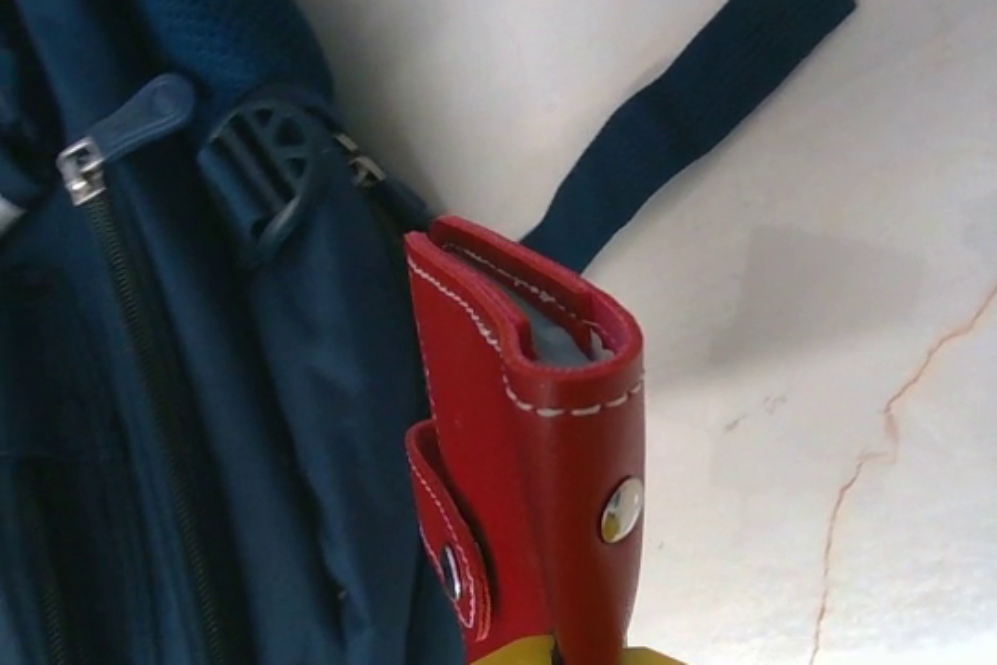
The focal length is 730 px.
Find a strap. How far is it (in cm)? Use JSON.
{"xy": [780, 15], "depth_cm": 17.4}
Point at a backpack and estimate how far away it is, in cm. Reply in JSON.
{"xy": [220, 587], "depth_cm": 18.2}
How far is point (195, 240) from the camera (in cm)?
19.3
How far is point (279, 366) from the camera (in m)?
0.195
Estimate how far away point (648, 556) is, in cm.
22.8
